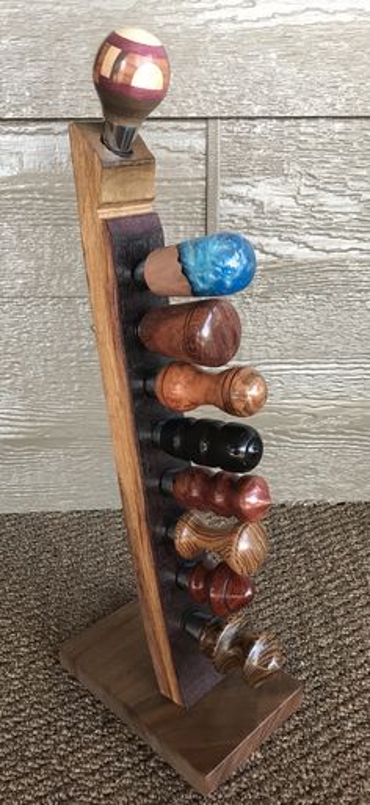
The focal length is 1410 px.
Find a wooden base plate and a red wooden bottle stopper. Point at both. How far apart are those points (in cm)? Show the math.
Wooden base plate: pixel (168, 722), depth: about 89.6 cm
Red wooden bottle stopper: pixel (220, 493), depth: about 82.3 cm
Offset in the image plane: about 15.3 cm
Depth offset = 89.6 - 82.3 = 7.3 cm
Distance = sqrt(offset in the image plane^2 + depth offset^2) = sqrt(15.3^2 + 7.3^2) = 17.0 cm
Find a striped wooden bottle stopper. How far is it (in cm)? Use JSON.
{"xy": [235, 645], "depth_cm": 88.4}
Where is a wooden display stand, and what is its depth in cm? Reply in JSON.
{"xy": [151, 623], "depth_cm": 89.5}
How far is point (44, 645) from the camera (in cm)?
100.8
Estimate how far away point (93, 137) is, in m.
0.81
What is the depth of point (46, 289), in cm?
112.5
